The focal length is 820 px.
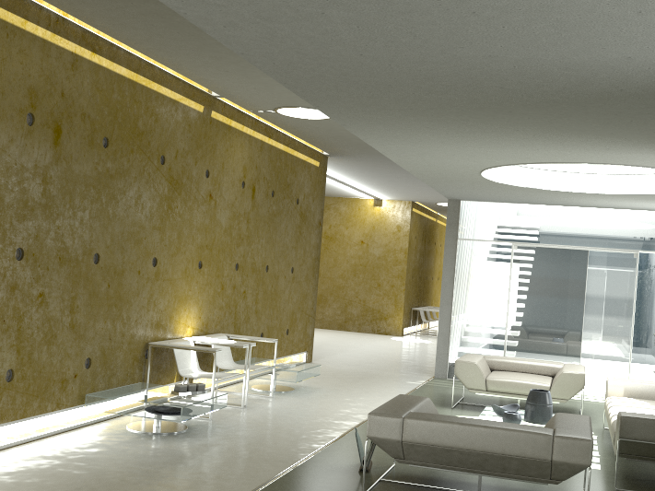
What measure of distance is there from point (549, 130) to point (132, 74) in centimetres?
374

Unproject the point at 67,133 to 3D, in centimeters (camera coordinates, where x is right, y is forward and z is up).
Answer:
(-206, 662, 89)

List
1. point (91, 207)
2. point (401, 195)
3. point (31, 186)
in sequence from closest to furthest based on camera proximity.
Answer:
point (31, 186) → point (91, 207) → point (401, 195)

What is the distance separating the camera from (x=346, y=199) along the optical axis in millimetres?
20212

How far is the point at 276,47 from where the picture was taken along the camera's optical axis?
14.7 ft

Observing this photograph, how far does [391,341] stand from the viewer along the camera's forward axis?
18130 millimetres

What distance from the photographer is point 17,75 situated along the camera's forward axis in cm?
602

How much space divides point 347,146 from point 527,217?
284cm

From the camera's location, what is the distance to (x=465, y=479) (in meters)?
6.13

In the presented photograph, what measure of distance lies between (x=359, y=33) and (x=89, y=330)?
411 cm

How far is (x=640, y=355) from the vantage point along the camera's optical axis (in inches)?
671

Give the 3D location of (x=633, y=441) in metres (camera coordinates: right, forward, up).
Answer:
(2.34, 6.11, -1.50)

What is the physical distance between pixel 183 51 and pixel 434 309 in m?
14.8

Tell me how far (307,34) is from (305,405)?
5518 millimetres

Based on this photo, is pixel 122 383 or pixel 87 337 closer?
pixel 87 337

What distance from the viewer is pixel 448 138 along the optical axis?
22.7 ft

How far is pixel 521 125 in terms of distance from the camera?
6.08 meters

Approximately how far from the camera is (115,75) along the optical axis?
722 centimetres

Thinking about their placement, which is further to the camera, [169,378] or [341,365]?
[341,365]

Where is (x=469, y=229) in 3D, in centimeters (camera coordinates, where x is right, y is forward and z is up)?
(213, 1217, 23)

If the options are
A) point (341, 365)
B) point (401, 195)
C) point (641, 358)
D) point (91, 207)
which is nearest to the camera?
point (91, 207)

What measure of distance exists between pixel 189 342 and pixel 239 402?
944mm

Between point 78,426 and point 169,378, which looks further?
point 169,378
